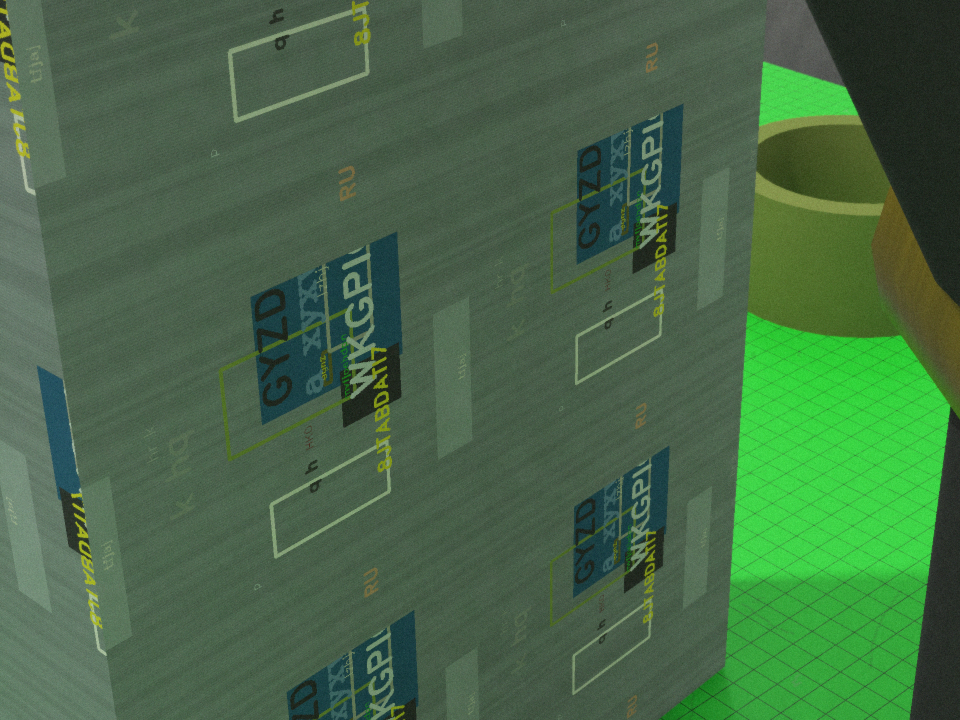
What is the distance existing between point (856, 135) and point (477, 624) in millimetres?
370

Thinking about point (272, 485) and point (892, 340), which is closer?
point (272, 485)

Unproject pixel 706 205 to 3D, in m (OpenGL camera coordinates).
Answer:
(0.050, 0.034, -0.387)

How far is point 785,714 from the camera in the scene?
45.0cm

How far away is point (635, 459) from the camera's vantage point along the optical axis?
15.71 inches

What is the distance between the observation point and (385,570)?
34.4cm

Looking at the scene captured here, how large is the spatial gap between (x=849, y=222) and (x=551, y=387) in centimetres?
27.2

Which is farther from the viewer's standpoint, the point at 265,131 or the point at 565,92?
the point at 565,92

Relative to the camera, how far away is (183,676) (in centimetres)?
31.0

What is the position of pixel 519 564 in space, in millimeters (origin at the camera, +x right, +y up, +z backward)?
(9, -44, -378)

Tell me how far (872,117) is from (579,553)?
0.174 metres

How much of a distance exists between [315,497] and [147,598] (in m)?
0.039

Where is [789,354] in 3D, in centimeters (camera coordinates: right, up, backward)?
(10.9, 0.2, -61.8)

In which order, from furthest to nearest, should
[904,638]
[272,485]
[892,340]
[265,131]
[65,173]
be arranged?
[892,340], [904,638], [272,485], [265,131], [65,173]

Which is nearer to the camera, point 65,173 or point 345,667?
point 65,173

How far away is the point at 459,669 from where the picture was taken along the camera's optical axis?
374 millimetres

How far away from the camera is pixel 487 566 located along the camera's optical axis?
1.211 feet

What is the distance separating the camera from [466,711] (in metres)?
0.381

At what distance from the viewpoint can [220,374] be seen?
0.293m

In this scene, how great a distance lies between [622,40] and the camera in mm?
345

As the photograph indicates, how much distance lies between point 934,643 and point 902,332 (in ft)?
0.175

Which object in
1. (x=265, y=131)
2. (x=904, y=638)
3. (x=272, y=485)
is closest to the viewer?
(x=265, y=131)

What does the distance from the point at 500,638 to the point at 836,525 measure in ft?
0.578
